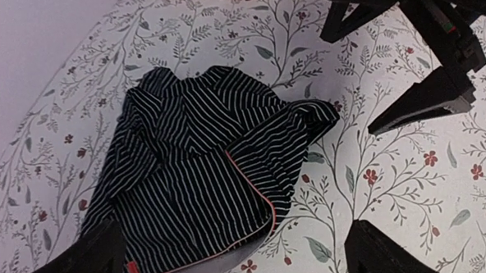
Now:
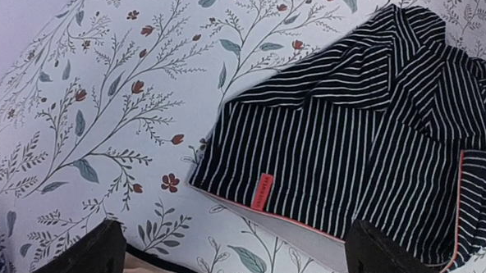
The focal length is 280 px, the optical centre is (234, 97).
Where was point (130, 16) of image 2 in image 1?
[66, 140]
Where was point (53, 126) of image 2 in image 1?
[28, 244]
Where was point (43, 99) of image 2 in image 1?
[15, 221]
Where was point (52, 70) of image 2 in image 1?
[17, 195]
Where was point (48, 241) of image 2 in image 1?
out of view
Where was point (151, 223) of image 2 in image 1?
out of view
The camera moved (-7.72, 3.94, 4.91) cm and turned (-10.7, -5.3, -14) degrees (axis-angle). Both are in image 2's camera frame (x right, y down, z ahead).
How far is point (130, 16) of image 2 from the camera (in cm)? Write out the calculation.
Match in image 1: (66, 140)
Lens distortion: too large to triangulate
Depth ≈ 32.1 cm
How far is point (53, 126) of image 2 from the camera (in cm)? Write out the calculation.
Match in image 1: (28, 244)
Lens distortion: too large to triangulate
Depth ≈ 26.8 cm
